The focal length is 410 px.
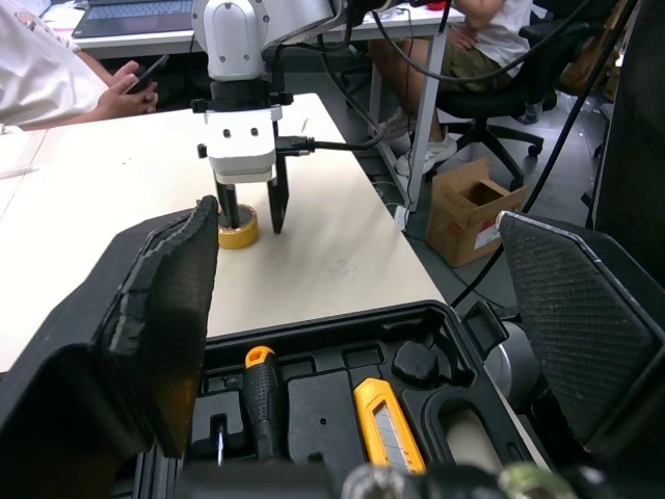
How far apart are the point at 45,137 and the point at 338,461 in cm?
78.1

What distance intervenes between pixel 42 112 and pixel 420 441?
2.868ft

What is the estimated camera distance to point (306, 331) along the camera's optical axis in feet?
0.942

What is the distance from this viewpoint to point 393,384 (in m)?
0.271

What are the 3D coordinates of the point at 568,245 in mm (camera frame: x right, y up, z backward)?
(43, 0, -73)

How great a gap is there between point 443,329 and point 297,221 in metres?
0.205

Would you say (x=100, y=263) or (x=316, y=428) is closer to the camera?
(x=100, y=263)

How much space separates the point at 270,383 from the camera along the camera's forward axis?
0.260 m

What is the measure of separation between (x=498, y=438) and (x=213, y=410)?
170 mm

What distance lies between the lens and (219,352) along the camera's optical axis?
0.903 feet

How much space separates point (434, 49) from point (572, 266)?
4.106 ft

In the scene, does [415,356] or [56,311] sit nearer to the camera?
[56,311]

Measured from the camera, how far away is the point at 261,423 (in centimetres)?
24.1

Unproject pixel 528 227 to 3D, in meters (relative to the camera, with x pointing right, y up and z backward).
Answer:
(0.042, 0.004, -0.088)

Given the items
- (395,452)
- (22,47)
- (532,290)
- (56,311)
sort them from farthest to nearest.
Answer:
(22,47), (395,452), (532,290), (56,311)

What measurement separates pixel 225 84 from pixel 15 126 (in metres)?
0.650

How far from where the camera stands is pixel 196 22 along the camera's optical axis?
30.7cm

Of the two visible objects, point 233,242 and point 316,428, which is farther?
point 233,242

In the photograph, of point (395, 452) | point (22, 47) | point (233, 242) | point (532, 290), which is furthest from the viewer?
point (22, 47)

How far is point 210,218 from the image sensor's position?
9.1 centimetres

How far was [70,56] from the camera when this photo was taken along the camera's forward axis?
0.813m

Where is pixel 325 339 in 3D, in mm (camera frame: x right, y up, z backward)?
(-6, -66, -293)

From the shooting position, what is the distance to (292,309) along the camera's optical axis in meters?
0.336
